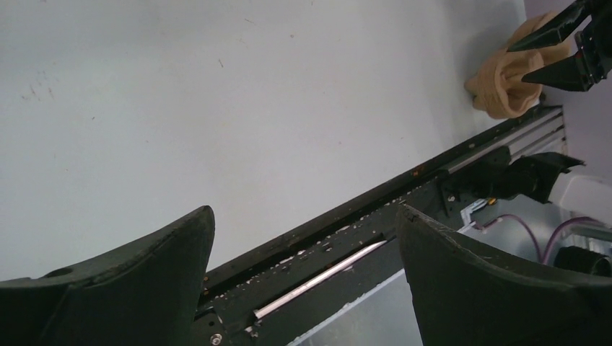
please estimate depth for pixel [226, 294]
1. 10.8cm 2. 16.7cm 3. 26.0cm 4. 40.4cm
4
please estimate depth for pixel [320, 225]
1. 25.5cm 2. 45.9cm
2
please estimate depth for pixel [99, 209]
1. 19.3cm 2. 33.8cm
2
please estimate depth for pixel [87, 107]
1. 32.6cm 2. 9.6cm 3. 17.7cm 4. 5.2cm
1
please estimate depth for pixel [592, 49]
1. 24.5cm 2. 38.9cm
2
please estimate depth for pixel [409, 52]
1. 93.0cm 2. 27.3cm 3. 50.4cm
3
